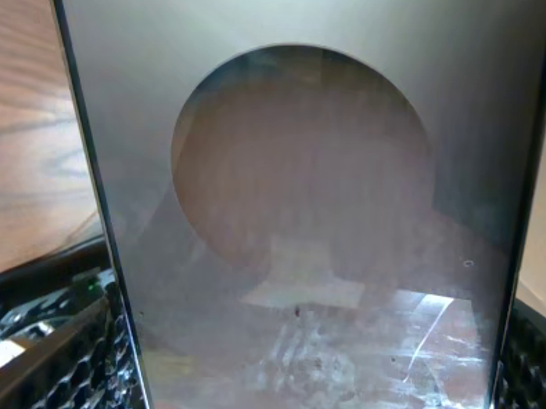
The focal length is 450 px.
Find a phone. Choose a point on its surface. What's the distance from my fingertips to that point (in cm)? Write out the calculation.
Where the fingertips would meet: pixel (320, 321), depth ≈ 9.5 cm
Phone: pixel (313, 50), depth ≈ 6.9 cm
Ahead = object depth − fingertip depth = 6.9 − 9.5 = -2.6 cm
Right of the fingertips ≈ -0.1 cm
Down from the fingertips ≈ -5.1 cm
Distance = √(ahead² + right² + down²) = √((-2.6)² + (-0.1)² + (-5.1)²) = 5.7 cm
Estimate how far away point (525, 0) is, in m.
0.065
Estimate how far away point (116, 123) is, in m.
0.074
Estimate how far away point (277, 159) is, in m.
0.076
